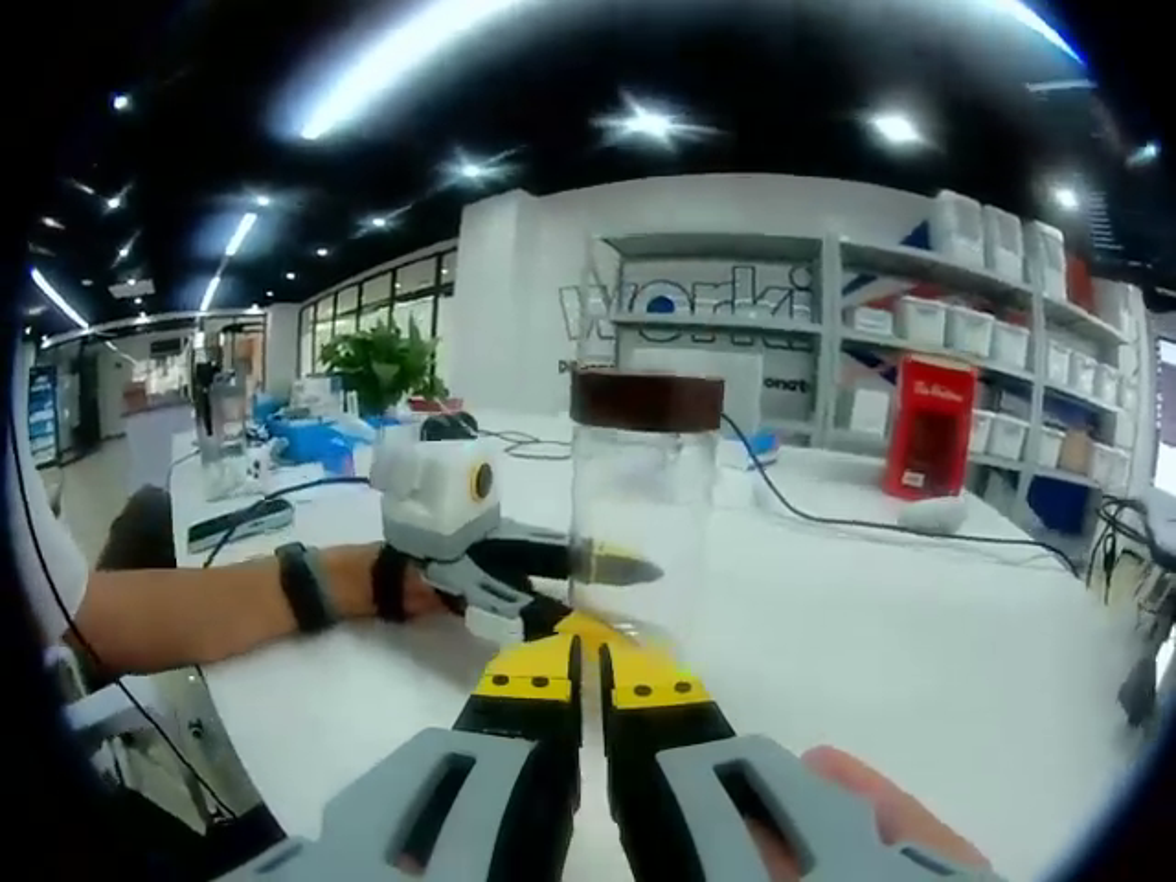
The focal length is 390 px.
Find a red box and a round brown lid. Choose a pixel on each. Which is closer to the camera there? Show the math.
Red box: at (938, 386), depth: about 49.1 cm
Round brown lid: at (610, 399), depth: about 16.9 cm
Comparison: 16.9 < 49.1
Answer: round brown lid
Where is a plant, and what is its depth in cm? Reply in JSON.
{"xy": [381, 362], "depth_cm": 77.8}
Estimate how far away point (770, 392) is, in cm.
249.2
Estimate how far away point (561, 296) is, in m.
3.001
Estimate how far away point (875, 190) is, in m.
1.818
